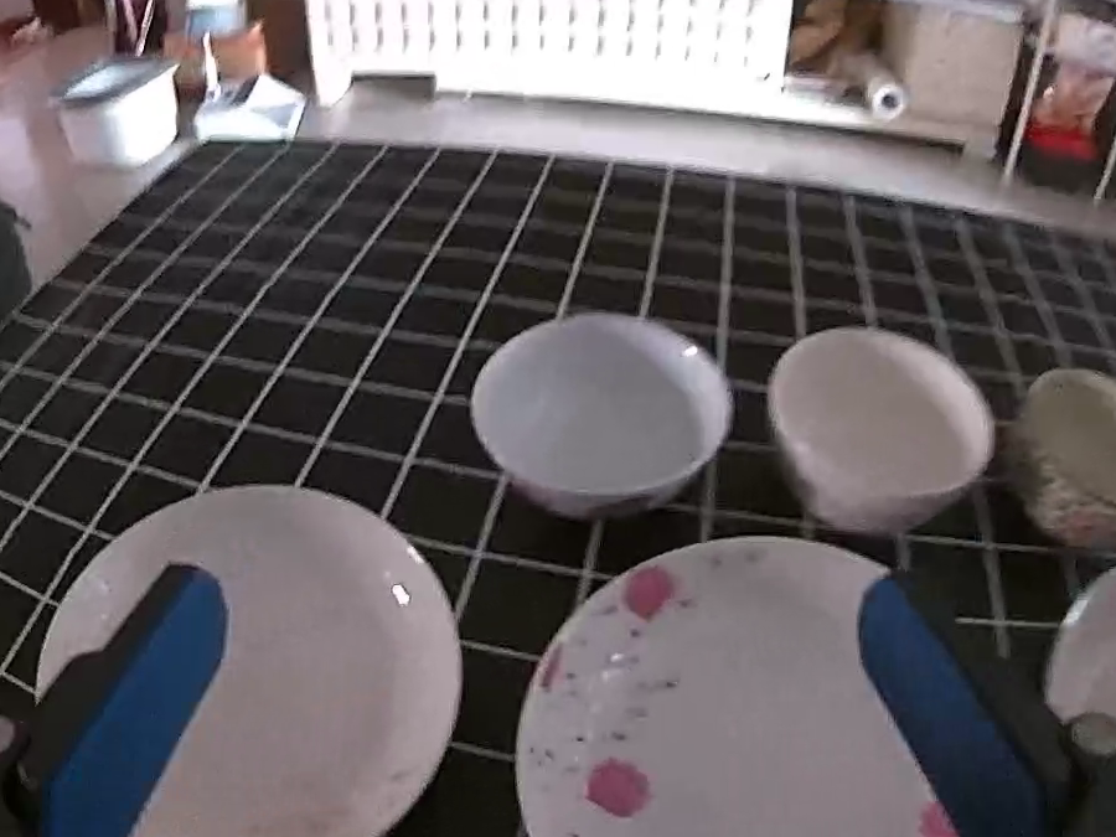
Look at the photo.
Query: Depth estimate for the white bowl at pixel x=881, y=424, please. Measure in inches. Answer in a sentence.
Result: From the lens, the white bowl at pixel x=881, y=424 is about 13.6 inches away.
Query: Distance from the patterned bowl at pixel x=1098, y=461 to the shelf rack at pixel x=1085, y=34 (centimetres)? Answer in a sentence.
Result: Measured in 3D, the distance from the shelf rack at pixel x=1085, y=34 to the patterned bowl at pixel x=1098, y=461 is 152.5 centimetres.
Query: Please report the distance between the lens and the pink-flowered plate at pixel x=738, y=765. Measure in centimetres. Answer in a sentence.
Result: The pink-flowered plate at pixel x=738, y=765 sits 23.8 centimetres from the camera.
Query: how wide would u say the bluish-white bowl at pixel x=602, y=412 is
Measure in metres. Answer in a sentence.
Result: The physical width of the bluish-white bowl at pixel x=602, y=412 comes out to 0.113 metres.
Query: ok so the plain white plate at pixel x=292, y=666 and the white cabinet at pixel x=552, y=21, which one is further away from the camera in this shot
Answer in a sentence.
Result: From the camera's viewpoint, the farther of the plain white plate at pixel x=292, y=666 and the white cabinet at pixel x=552, y=21 is the white cabinet.
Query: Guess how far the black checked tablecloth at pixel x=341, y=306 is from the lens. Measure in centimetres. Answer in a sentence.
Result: Along the camera's viewing axis, the black checked tablecloth at pixel x=341, y=306 is 45.4 centimetres out.
